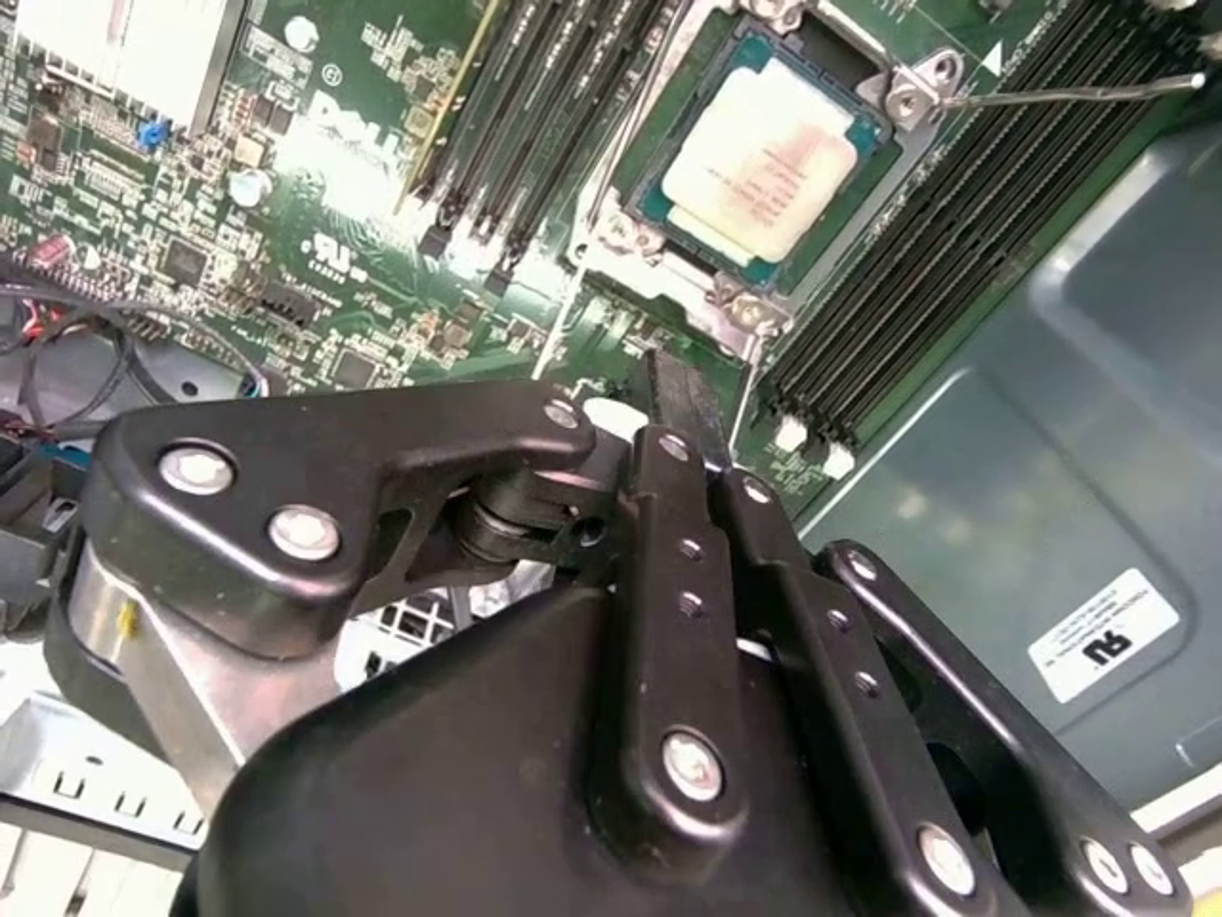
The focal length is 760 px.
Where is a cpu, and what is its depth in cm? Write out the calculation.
Location: (760, 169)
Edges: (697, 119), (824, 207)
Size in the image = √((824 - 697)² + (207 - 119)²) = 155 px
Actual size ≈ 4.3 cm
Depth = focal length × actual size / size in the image = 760 × 4.3 / 155 = 21.1 cm
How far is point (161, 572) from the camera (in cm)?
6.6
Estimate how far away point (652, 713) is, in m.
0.065
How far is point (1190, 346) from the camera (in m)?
0.177
